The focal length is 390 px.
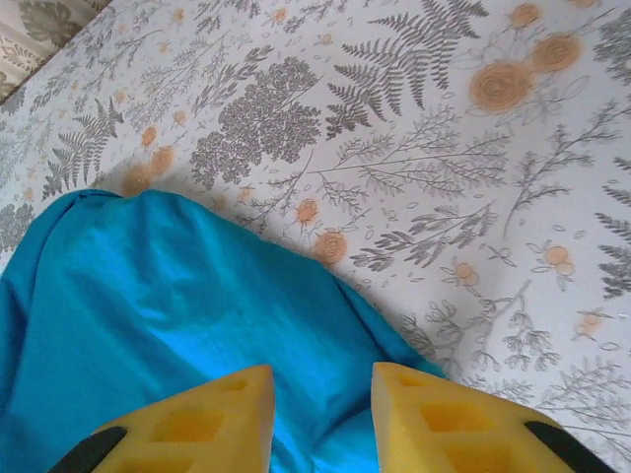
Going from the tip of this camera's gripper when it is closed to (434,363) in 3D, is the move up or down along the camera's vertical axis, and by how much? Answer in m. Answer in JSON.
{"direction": "down", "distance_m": 0.053}

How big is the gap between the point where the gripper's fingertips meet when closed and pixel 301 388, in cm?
20.0

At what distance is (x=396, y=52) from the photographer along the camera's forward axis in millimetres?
320

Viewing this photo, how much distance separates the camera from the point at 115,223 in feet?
1.067

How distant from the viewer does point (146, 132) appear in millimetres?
427

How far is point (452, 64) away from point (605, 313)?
206 mm

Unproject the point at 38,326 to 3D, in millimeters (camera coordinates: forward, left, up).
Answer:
(343, 252, -81)

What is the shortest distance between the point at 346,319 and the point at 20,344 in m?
0.303

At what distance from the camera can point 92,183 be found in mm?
450

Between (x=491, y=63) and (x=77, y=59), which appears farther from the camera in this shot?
(x=77, y=59)

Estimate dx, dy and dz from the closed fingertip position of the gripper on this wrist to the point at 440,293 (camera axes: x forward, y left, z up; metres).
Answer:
(0.181, -0.086, -0.005)

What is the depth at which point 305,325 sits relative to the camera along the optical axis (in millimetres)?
275

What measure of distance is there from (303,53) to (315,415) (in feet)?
1.022

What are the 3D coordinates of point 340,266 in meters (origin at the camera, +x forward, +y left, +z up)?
(0.308, -0.018, -0.024)

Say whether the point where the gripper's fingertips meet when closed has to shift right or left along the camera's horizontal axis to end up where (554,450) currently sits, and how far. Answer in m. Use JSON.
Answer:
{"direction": "right", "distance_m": 0.034}

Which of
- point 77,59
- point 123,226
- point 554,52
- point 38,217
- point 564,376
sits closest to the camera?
point 564,376

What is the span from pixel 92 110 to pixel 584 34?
0.511 m

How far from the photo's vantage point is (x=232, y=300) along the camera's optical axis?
0.294m

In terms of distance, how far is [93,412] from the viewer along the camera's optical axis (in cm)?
33.0

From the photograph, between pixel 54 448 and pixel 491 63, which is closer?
pixel 491 63

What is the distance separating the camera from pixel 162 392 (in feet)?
1.034

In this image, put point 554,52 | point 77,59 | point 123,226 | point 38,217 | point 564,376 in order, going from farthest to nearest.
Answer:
point 77,59 → point 38,217 → point 123,226 → point 554,52 → point 564,376

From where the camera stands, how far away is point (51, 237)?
34.1 cm

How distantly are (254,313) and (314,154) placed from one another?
145 mm

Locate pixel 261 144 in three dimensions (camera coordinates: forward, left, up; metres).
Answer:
(0.360, 0.053, 0.086)

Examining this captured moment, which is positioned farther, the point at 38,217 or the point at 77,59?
the point at 77,59

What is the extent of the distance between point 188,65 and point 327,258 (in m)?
0.274
